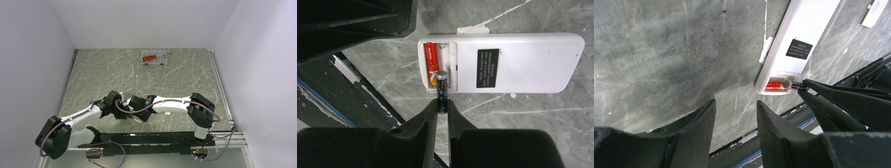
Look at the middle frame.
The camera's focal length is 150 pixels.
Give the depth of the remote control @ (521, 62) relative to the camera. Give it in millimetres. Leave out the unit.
126
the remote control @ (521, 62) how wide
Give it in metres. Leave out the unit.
0.053
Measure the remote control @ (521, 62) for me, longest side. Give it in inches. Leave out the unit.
5.2
